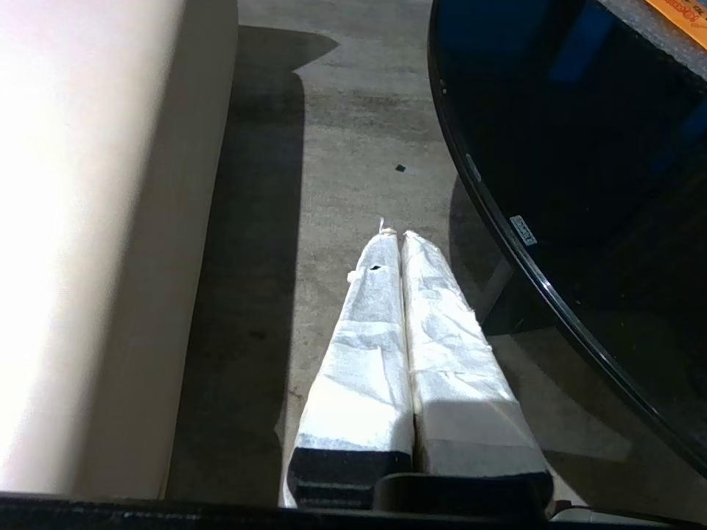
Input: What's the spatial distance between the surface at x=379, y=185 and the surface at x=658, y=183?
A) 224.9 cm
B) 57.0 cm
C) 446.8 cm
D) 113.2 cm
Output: B) 57.0 cm
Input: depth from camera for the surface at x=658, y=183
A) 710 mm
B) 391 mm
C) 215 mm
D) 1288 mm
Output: B) 391 mm
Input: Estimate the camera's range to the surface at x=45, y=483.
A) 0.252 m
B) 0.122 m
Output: A) 0.252 m
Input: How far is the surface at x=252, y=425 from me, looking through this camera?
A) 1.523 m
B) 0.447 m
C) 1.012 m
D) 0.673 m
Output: D) 0.673 m
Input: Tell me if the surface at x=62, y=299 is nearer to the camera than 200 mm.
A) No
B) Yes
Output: A) No
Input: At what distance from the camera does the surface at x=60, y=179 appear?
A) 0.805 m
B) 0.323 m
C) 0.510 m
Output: B) 0.323 m
